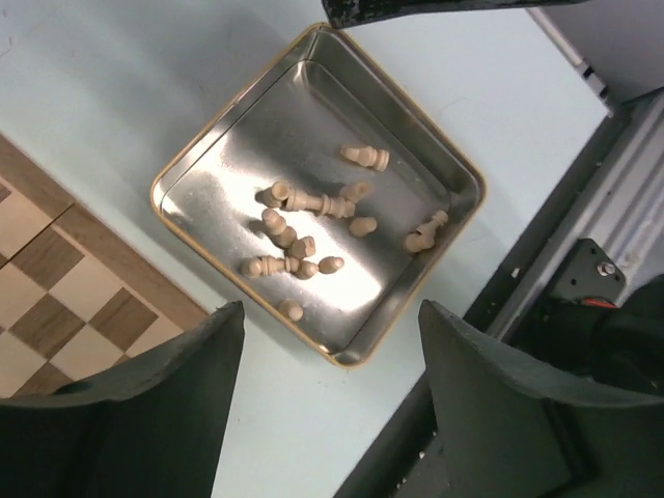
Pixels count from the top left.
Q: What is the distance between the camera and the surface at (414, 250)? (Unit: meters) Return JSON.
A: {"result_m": 0.340}
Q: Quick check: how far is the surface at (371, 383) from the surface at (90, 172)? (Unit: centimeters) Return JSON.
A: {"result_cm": 26.6}
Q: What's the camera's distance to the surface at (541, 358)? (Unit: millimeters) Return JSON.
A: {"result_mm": 360}
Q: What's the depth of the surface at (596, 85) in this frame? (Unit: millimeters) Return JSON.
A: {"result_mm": 451}
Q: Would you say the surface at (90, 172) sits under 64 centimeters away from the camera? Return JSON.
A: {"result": true}
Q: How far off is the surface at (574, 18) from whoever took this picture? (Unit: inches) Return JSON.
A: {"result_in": 17.2}
